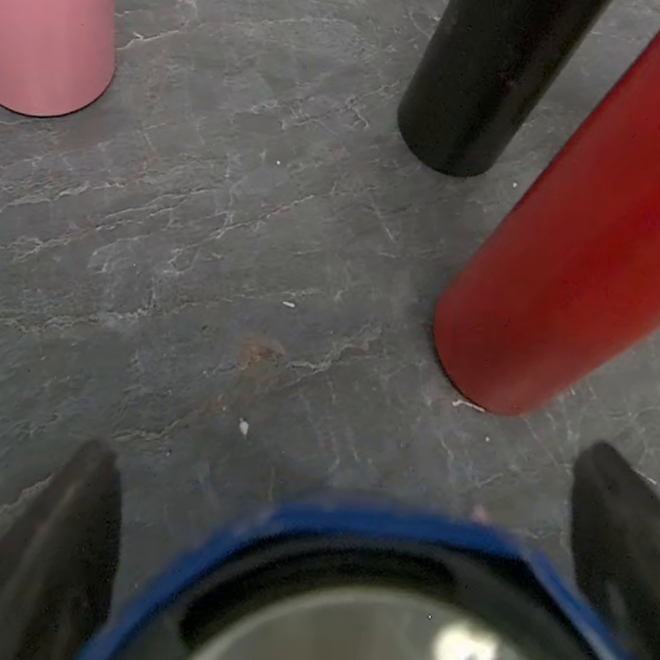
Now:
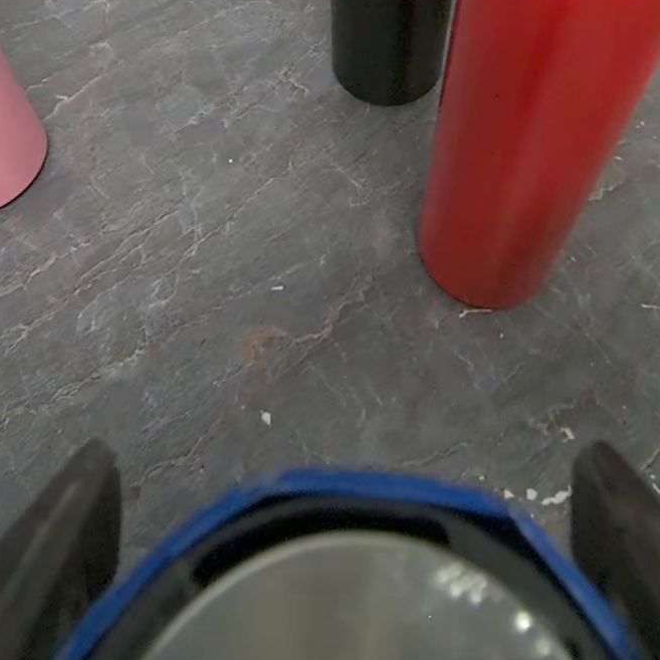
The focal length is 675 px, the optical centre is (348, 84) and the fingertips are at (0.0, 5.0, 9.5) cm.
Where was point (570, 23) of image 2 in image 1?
out of view
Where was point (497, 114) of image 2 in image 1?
[586, 234]
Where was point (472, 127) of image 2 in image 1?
[553, 235]
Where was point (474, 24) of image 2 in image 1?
[606, 142]
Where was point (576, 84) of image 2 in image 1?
out of view
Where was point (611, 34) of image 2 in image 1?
out of view
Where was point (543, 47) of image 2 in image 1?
out of view
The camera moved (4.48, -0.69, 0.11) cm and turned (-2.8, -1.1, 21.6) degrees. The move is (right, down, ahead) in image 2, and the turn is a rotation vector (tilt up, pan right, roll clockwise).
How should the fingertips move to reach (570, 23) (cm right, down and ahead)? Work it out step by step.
Match in image 1: out of view, so can't triangulate
Depth: about 17.3 cm
Right of the camera = (x - centre x) * depth / focal length = (570 - 348) * 17.3 / 675 = 5.7 cm
Down from the camera = (y - centre y) * depth / focal length = (23 - 84) * 17.3 / 675 = -1.6 cm
Offset = (right, down, depth) - fingertips = (5.7, -1.6, 17.3) - (0.0, 5.0, 9.5) = (5.7, -6.6, 7.8) cm
Between the fingers? no
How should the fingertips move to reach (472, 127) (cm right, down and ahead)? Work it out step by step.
Match in image 1: (553, 235)
Lens distortion: small
Without the rotation = (553, 235) rotated by (2.8, 1.1, -21.6) degrees = (601, 114)
Disparity in x = 601 - 472 = 129 px
Pixels from centre = 601 - 348 = 253 px
Depth = (focal length * move right - pixels from centre * move ahead) / disparity = (675 * 4.48 - 253 * 0.11) / 129 = (3024 - 27.83) / 129 = 2996.17 / 129 = 23.2 cm
Right of the camera = (x - centre x) * depth / focal length = (472 - 348) * 23.2 / 675 = 4.3 cm
Down from the camera = (y - centre y) * depth / focal length = (127 - 84) * 23.2 / 675 = 1.5 cm
Offset = (right, down, depth) - fingertips = (4.3, 1.5, 23.2) - (0.0, 5.0, 9.5) = (4.3, -3.5, 13.7) cm
Between the fingers? no
